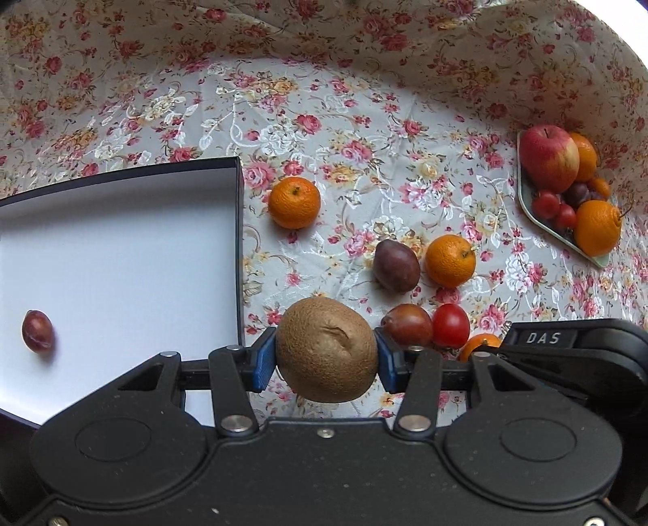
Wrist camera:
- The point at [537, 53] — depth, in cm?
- The depth is 21.5 centimeters.
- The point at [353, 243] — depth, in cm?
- The depth is 24.6 centimeters.
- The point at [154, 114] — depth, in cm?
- The depth is 26.1 centimeters.
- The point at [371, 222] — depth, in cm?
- The depth is 25.2 centimeters.
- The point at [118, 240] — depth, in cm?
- The depth is 21.6 centimeters.
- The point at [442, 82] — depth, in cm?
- The depth is 29.8 centimeters.
